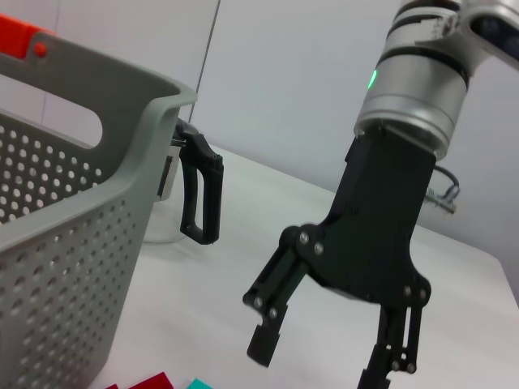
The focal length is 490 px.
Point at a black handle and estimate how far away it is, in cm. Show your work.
Position in the image: (197, 156)
Edges: (199, 132), (203, 244)
Span in pixels = √((203 − 199)² + (244 − 132)²) = 112 px
True span ≈ 11.1 cm
Depth = focal length × true span / span in pixels = 490 × 11.1 / 112 = 48.6 cm
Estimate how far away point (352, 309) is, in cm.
51.0
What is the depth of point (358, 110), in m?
0.824
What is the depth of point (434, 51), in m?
0.274
